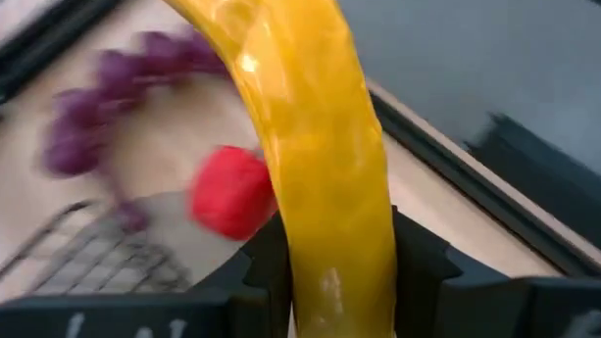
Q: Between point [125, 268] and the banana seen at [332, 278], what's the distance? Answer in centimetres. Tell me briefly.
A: It comes to 33.7 centimetres.
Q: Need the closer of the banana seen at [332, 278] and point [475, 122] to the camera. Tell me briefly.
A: Pretty sure it's the banana seen at [332, 278].
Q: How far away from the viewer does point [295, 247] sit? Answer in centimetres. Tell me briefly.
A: Roughly 7.7 centimetres.
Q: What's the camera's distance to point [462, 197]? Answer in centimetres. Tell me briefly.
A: It's about 28.7 centimetres away.
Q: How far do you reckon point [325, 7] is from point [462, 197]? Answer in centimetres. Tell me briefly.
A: Roughly 26.6 centimetres.
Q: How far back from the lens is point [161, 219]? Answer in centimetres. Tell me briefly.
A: Roughly 34.7 centimetres.
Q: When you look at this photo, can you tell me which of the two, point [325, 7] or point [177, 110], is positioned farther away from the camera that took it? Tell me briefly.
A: The more distant is point [177, 110].
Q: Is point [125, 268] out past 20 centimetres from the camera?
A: yes
